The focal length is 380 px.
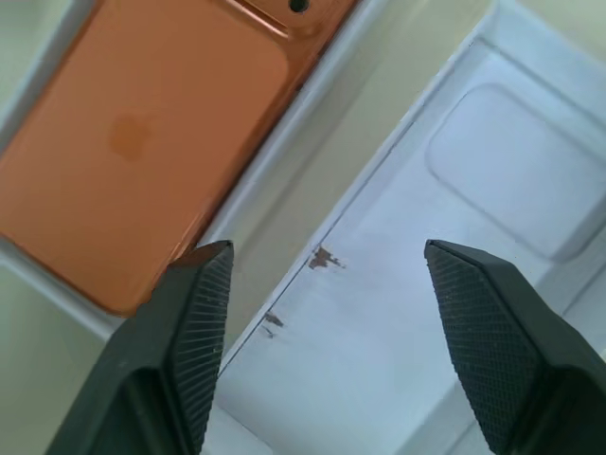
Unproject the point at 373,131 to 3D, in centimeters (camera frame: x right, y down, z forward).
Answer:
(3.3, -4.1, 16.1)

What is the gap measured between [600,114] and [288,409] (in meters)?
0.187

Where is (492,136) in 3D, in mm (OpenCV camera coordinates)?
(83, -39, 157)

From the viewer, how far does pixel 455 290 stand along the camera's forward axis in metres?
0.086

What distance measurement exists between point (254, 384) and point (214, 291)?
10.3cm

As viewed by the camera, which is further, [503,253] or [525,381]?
[503,253]

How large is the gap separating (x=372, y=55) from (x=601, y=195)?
0.115m

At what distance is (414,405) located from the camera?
0.539 feet

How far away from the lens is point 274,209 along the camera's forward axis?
0.533 ft

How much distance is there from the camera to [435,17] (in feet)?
0.514

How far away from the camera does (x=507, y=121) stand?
157 millimetres

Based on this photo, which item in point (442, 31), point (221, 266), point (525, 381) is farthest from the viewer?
point (442, 31)

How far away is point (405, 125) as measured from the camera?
16.1 cm

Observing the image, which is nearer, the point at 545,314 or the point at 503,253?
the point at 545,314

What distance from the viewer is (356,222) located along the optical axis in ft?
0.536

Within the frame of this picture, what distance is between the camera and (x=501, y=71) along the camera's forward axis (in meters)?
0.157

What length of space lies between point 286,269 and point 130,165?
0.249 feet

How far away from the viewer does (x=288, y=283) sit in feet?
0.543

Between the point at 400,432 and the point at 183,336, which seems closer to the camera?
the point at 183,336

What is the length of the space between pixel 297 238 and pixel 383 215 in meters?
0.039

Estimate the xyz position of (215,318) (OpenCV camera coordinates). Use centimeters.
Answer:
(-1.8, 2.0, 8.3)

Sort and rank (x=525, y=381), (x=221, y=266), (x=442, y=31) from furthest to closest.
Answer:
(x=442, y=31), (x=221, y=266), (x=525, y=381)

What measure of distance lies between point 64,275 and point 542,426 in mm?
140
